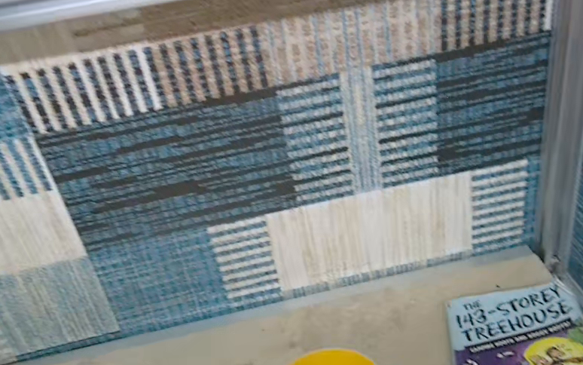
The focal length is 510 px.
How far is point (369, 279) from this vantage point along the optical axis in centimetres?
65.3

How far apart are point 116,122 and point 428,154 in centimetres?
34.3

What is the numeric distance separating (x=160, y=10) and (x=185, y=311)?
1.129ft

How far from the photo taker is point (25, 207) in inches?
22.55

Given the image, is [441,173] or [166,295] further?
[166,295]

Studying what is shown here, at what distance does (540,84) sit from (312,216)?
0.292 m

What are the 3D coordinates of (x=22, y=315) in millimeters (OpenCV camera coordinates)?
(-324, 152, 634)

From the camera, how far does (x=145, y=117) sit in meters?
0.540

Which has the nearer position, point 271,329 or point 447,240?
point 271,329

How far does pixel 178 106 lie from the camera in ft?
1.770

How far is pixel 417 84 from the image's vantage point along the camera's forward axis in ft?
1.793

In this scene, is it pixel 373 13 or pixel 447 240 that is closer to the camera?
pixel 373 13

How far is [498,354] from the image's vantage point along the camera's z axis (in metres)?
0.478

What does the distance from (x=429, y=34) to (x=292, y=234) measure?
0.867 ft

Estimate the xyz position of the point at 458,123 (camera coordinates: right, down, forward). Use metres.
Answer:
(0.191, -0.062, 0.569)

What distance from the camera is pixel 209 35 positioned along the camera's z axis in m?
0.510

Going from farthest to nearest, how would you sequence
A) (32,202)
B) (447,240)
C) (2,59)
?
(447,240) > (32,202) > (2,59)

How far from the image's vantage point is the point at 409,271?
65.1cm

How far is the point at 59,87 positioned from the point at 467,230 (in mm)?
486

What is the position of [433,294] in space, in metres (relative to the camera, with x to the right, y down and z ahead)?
(0.170, 0.124, 0.589)

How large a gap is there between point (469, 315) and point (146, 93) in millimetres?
399

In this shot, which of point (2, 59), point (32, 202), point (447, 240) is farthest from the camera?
point (447, 240)

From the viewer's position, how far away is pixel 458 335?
51.0cm
